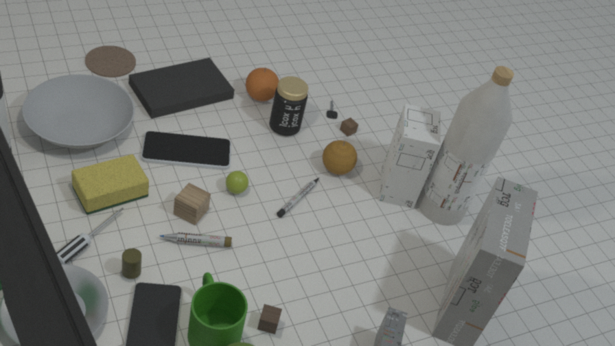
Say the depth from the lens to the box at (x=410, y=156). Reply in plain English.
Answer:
The camera sees the box at (x=410, y=156) at a depth of 4.0 feet.
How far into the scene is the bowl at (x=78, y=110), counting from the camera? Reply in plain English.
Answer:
Relative to the camera, the bowl at (x=78, y=110) sits at a depth of 4.3 feet.
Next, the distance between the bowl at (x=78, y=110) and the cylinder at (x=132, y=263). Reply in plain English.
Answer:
The bowl at (x=78, y=110) and the cylinder at (x=132, y=263) sit about 1.3 feet from each other.
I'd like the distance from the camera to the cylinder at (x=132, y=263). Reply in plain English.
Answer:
The camera's distance to the cylinder at (x=132, y=263) comes out to 3.5 feet.
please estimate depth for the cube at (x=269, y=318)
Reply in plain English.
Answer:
In camera coordinates, the cube at (x=269, y=318) has a depth of 3.5 feet.
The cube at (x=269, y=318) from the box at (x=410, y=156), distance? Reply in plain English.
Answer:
The estimated distance from the box at (x=410, y=156) to the cube at (x=269, y=318) is 1.2 feet.
